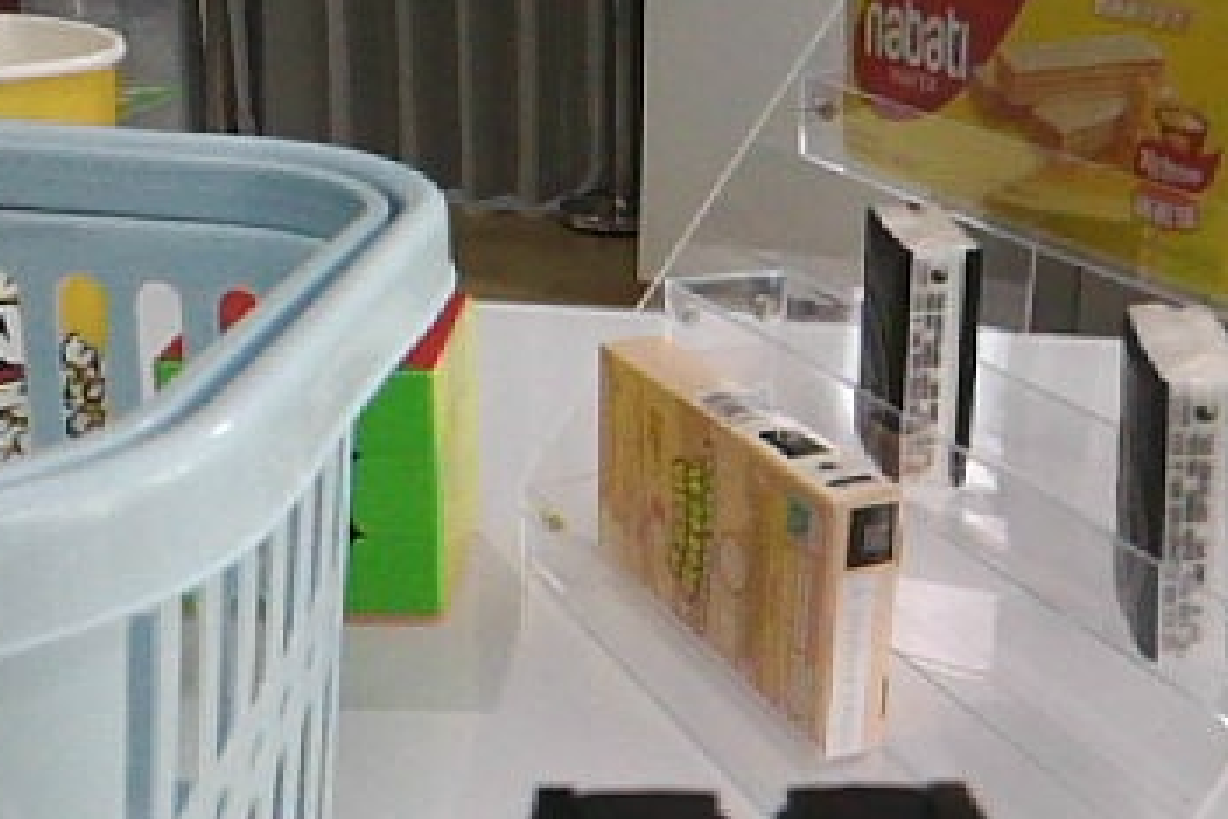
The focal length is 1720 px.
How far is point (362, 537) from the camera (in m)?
0.570
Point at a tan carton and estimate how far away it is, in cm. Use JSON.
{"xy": [753, 544], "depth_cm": 51.4}
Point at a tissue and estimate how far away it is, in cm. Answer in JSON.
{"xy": [1187, 488], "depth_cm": 39.8}
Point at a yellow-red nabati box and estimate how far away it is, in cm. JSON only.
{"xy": [1117, 75], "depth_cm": 47.9}
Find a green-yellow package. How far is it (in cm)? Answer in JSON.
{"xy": [411, 474], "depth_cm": 56.3}
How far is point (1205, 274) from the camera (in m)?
0.467
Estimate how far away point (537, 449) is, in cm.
72.6
